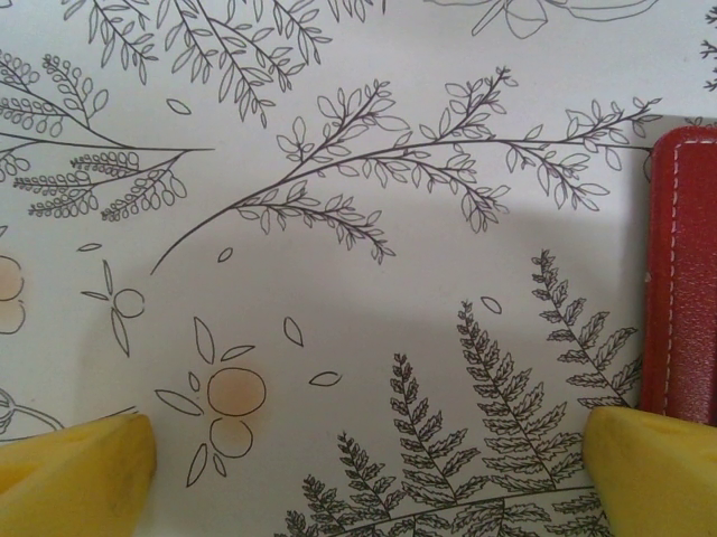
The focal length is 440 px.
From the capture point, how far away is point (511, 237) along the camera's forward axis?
9.3 centimetres

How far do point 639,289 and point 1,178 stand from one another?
141 millimetres

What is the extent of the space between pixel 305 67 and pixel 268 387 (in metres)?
0.070

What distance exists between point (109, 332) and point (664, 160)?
4.80 inches

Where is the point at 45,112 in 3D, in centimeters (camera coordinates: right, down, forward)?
(-7.0, -3.5, 9.5)

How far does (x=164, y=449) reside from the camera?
0.311 ft

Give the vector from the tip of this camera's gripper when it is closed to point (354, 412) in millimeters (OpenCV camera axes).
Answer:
(-3, -3, 0)

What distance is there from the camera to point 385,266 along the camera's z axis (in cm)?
9.4

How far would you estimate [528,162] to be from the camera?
9.3cm

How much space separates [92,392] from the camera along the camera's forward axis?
0.312 feet

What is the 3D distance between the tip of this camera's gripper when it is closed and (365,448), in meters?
0.005

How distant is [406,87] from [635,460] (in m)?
0.085

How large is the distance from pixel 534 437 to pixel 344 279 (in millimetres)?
53

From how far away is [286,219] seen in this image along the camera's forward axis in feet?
0.309

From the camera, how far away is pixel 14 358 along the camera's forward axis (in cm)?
9.5

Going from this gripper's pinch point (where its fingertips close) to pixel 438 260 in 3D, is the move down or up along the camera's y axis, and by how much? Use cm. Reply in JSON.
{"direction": "up", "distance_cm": 3.6}

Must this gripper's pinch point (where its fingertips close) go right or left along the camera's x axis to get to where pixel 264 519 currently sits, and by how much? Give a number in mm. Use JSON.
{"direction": "left", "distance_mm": 23}

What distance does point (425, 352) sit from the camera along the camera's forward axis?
94mm

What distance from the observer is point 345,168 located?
0.094m

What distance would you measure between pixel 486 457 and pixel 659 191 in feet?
0.215

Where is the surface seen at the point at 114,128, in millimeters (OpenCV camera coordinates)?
(-54, -31, 95)

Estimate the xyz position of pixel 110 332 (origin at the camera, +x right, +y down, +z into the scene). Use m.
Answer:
(-0.055, 0.014, 0.095)
